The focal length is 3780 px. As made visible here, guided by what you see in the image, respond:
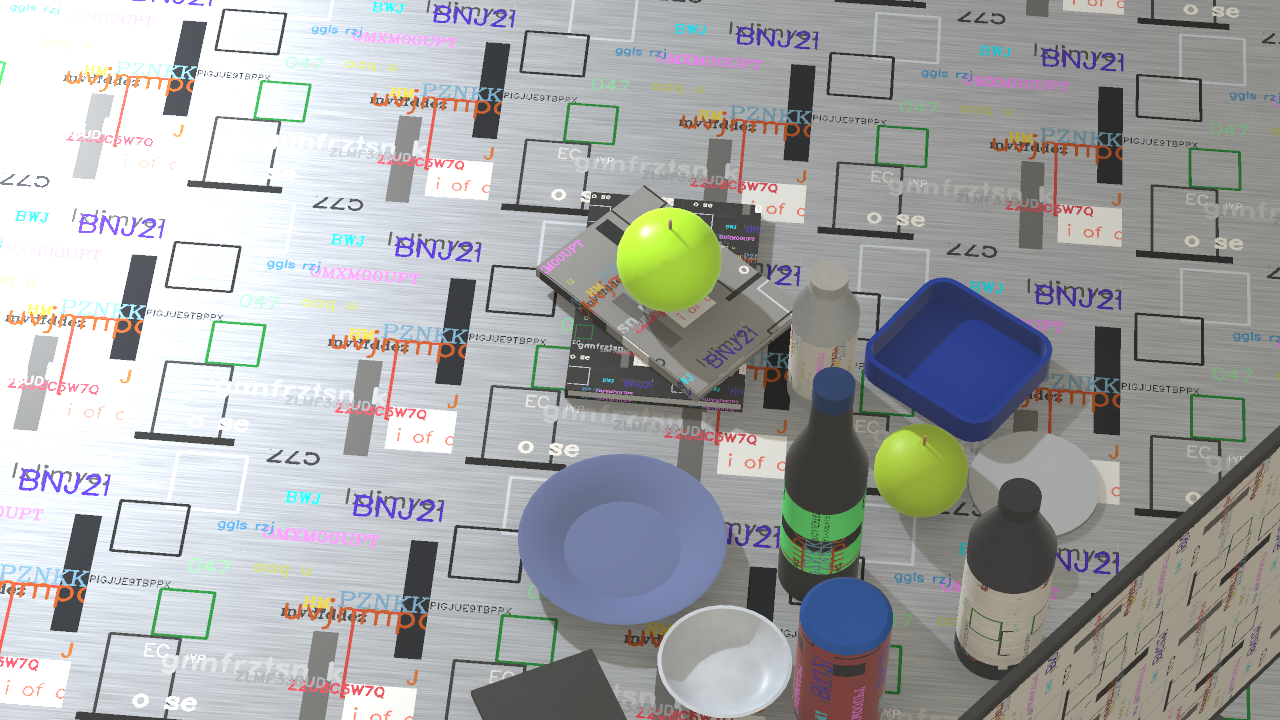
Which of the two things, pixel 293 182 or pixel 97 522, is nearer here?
pixel 97 522

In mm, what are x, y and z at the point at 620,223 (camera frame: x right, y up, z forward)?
(-15, 109, 3004)

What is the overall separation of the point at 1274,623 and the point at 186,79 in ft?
3.411

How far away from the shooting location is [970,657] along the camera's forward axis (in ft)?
9.058

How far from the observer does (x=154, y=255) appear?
3.006 meters

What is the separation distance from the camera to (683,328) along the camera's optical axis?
2.940 meters

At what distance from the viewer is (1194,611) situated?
2.471 m

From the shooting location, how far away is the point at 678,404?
2920mm

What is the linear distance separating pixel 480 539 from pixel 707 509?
172 millimetres

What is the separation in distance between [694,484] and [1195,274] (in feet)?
1.508

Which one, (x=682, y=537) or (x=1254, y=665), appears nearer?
(x=1254, y=665)

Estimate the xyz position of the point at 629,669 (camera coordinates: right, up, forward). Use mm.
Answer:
(-8, -227, 2771)

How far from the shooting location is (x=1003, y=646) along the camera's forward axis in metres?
2.733

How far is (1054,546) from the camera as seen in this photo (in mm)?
2678

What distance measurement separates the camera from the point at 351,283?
299.1 centimetres

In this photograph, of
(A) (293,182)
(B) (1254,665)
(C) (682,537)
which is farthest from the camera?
(A) (293,182)

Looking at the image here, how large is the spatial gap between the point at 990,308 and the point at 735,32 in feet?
1.206
